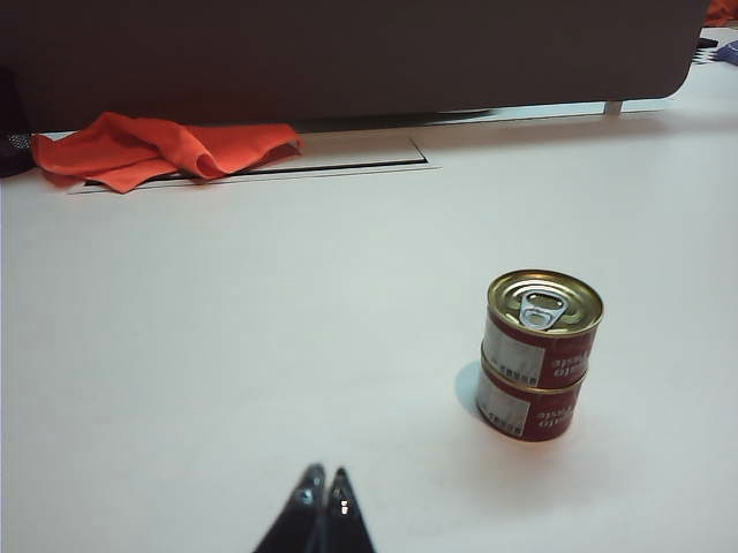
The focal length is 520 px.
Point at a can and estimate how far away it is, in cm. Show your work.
Position in the image: (544, 316)
Edge pixels: (532, 386), (550, 270)
Size in the image = √((550 - 532)² + (386 - 270)²) = 117 px
Real size ≈ 5.9 cm
Distance from the camera = focal length × real size / size in the image = 520 × 5.9 / 117 = 26.2 cm
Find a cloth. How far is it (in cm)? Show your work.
Position in the image: (121, 150)
Edge pixels: (31, 146), (257, 162)
Size in the image = √((257 - 31)² + (162 - 146)²) = 227 px
Real size ≈ 26.6 cm
Distance from the camera = focal length × real size / size in the image = 520 × 26.6 / 227 = 60.9 cm
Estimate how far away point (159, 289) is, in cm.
39.7
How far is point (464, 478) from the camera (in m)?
0.26
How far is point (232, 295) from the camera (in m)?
0.39
